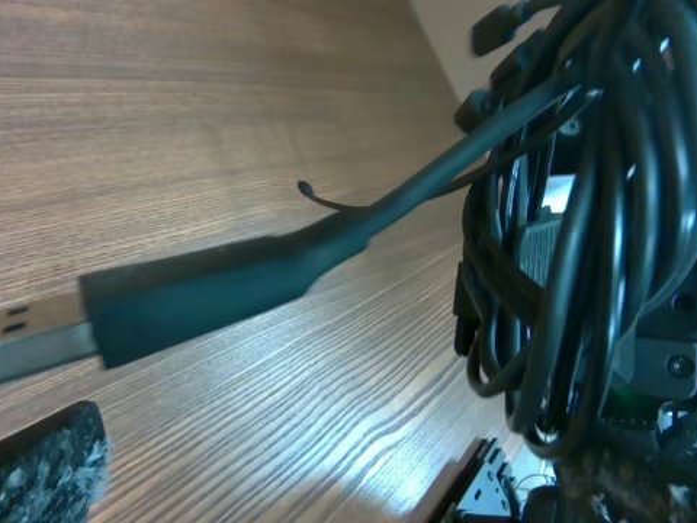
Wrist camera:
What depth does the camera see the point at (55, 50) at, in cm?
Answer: 36.8 cm
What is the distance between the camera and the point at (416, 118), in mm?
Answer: 750 mm
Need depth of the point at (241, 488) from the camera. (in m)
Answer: 0.359 m
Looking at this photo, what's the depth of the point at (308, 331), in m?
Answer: 0.456 m
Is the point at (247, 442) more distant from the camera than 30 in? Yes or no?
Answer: No
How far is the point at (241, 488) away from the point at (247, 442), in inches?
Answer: 1.3 in
